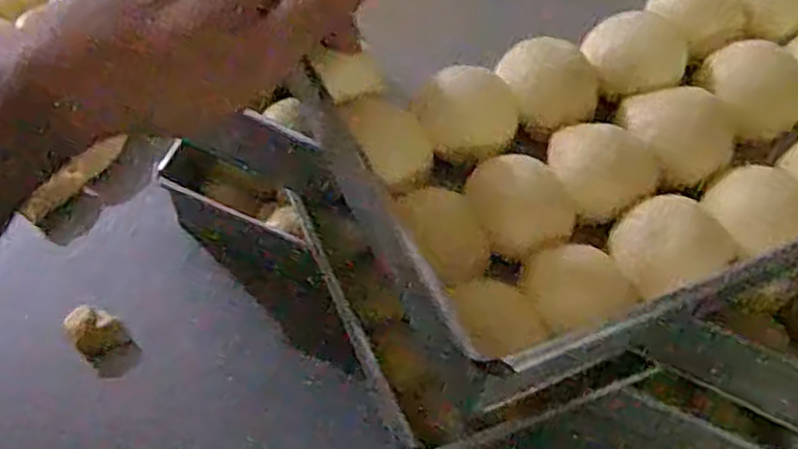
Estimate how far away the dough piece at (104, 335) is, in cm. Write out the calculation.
Edge pixels: (64, 319), (125, 371)
Physical size ≈ 5.3 cm
Size in the image = √((125 − 64)² + (371 − 319)²) = 80 px
Focal length ≈ 750 px
Distance = focal length × physical size ÷ size in the image = 750 × 5.3 ÷ 80 = 49.7 cm
